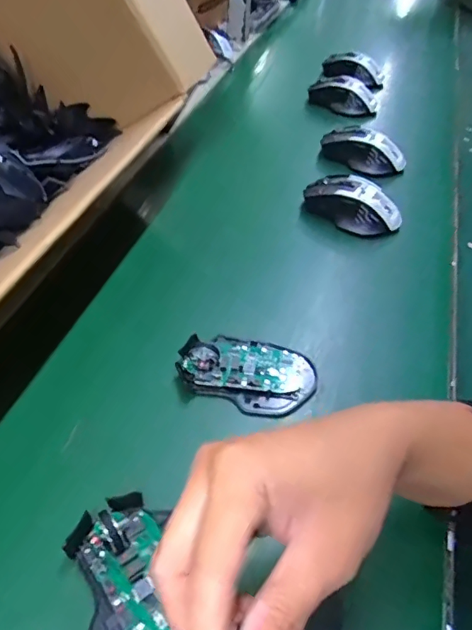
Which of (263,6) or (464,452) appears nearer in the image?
(464,452)

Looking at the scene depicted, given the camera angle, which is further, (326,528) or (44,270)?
(44,270)

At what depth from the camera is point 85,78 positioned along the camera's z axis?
1.977 feet

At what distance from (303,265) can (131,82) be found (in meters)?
0.305

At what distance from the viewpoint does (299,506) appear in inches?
7.80

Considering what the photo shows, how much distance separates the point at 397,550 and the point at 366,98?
2.214 ft

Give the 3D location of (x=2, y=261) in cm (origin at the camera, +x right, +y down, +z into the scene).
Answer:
(-19.3, -4.4, 39.6)

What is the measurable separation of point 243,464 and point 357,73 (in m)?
0.850

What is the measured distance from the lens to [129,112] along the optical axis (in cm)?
62.4

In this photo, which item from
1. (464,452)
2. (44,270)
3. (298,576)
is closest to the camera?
(298,576)

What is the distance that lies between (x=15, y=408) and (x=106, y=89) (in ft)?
1.339

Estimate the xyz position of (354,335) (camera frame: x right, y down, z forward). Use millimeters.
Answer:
(148, 26, 601)

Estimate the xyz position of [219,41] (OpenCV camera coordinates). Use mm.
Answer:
(-29, -500, 889)

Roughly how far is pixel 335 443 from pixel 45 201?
35.6 centimetres

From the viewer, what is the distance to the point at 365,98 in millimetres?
769

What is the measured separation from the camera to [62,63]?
23.39 inches

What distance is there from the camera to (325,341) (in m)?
0.607

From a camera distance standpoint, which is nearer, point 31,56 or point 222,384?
point 222,384

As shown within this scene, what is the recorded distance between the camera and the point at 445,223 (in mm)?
661

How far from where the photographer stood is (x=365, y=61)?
0.847m

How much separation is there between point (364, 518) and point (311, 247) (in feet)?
1.322

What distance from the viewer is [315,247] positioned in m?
0.571

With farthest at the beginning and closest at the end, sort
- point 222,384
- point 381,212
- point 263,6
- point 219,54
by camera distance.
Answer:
point 263,6
point 219,54
point 381,212
point 222,384
